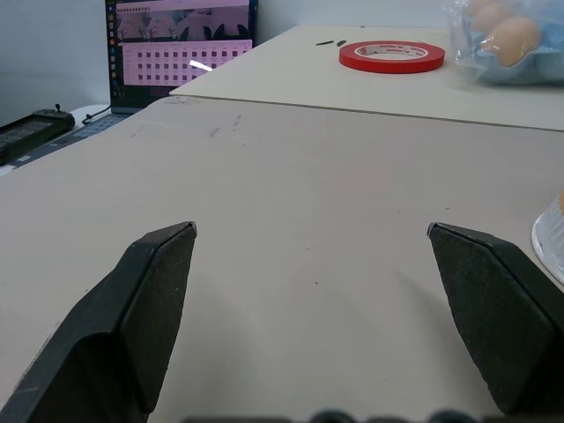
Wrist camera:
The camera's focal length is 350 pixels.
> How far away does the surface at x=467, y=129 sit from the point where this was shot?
25.8 cm
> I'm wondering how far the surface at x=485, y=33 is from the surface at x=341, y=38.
28.7 cm
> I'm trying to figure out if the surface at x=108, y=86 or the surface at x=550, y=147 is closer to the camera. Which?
the surface at x=550, y=147
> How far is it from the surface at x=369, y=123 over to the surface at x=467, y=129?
7.2 cm
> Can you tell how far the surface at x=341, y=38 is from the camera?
57.3 cm
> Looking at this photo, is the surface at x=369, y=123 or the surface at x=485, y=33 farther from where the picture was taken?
the surface at x=485, y=33
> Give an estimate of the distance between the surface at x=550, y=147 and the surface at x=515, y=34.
14.5 cm
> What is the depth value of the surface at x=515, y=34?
31.0 cm
